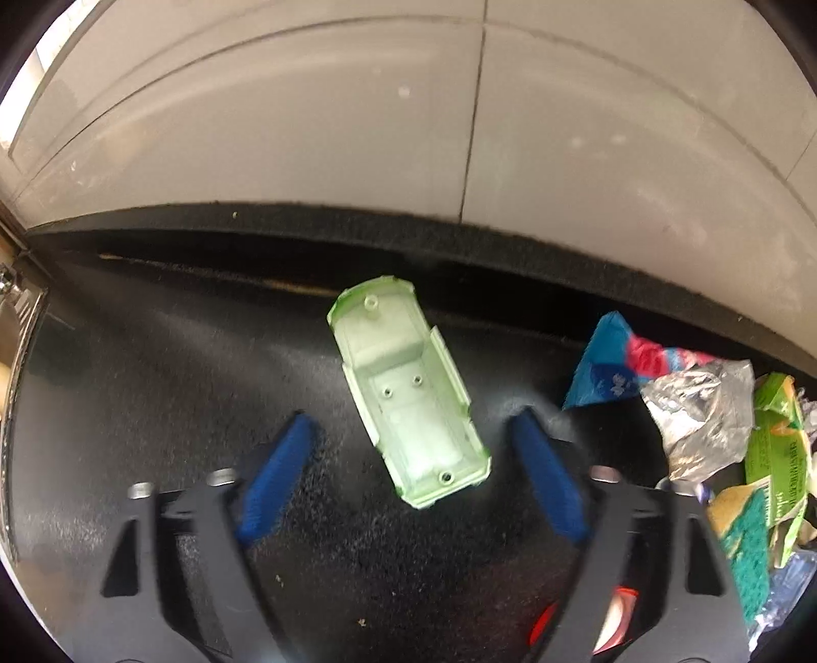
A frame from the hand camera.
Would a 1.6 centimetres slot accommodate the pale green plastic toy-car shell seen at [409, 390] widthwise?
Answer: No.
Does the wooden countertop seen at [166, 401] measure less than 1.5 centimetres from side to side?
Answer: Can't see any wooden countertop.
